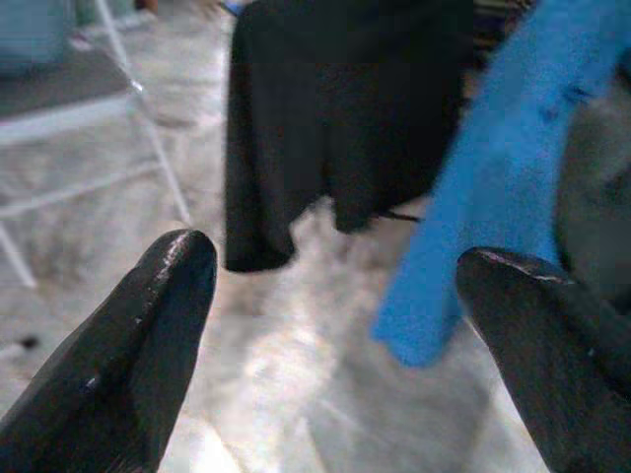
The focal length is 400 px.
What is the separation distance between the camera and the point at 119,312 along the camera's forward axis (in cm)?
6.5

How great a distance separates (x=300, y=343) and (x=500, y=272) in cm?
86.7

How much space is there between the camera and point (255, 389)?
0.830m

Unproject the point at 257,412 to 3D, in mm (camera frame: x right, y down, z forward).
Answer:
(-121, 352, 800)

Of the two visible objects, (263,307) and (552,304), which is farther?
(263,307)

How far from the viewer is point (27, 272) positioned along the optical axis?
3.055 feet

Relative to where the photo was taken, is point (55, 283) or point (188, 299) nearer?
point (188, 299)

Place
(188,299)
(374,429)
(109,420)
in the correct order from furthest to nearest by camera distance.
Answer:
(374,429) > (188,299) > (109,420)

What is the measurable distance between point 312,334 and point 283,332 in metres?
0.066

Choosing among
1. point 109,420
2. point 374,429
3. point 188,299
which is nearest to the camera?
point 109,420

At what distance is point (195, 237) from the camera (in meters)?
0.092

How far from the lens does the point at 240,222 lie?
548 mm

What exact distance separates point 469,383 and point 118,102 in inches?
38.05

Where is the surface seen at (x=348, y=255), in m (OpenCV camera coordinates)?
(0.084, 0.055, 1.121)

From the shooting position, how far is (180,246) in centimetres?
8.5

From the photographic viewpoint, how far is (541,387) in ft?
0.235

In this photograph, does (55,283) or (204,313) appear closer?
(204,313)

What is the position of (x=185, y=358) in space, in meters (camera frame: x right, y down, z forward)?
(-0.027, 0.024, 0.080)

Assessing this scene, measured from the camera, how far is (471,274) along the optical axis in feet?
0.310

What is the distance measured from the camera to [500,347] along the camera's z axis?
0.274 ft

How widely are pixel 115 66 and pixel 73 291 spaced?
0.535 m

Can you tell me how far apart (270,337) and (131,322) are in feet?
2.898

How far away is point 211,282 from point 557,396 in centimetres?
7.6
